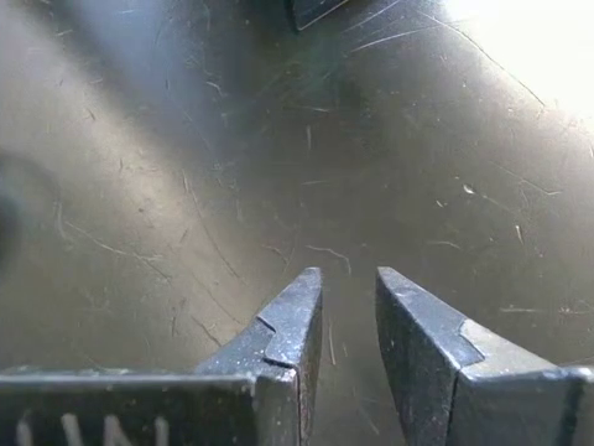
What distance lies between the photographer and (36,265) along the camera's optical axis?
0.778 feet

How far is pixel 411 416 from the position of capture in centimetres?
7.9

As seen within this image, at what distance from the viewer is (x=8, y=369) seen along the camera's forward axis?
0.215 m

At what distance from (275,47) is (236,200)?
0.116 m

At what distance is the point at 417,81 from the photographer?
0.243 m

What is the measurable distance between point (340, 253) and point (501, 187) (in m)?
0.093

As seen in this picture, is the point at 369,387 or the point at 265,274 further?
the point at 265,274

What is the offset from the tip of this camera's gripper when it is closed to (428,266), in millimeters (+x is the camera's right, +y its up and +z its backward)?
(50, -3, -89)

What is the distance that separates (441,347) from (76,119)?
290 millimetres

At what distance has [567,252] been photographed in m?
0.188

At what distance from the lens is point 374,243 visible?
0.207 metres

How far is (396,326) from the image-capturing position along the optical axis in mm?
86

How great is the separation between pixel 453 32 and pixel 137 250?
0.237 meters

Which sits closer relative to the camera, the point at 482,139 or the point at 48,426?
the point at 48,426

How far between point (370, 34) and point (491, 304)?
0.188 m

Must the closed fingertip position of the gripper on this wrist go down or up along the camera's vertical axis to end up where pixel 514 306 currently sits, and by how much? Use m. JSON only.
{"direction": "down", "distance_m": 0.021}

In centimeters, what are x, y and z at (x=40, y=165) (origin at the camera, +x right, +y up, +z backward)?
(-16.6, 3.7, -26.7)

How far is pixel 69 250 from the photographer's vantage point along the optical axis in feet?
0.779

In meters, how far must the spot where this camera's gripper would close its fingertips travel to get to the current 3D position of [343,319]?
0.091

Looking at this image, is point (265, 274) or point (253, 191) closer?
point (265, 274)

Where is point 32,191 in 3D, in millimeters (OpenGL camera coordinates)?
(-166, 20, -260)

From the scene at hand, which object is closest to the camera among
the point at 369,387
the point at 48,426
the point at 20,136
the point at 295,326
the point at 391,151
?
the point at 48,426

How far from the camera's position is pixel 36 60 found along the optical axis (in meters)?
0.311

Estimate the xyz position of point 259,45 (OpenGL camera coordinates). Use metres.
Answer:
(-0.026, 0.123, -0.278)

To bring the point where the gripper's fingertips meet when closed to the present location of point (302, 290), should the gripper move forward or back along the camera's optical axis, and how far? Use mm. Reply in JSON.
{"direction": "back", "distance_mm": 20}

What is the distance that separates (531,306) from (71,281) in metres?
0.241

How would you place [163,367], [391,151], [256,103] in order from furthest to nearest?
[256,103] → [391,151] → [163,367]
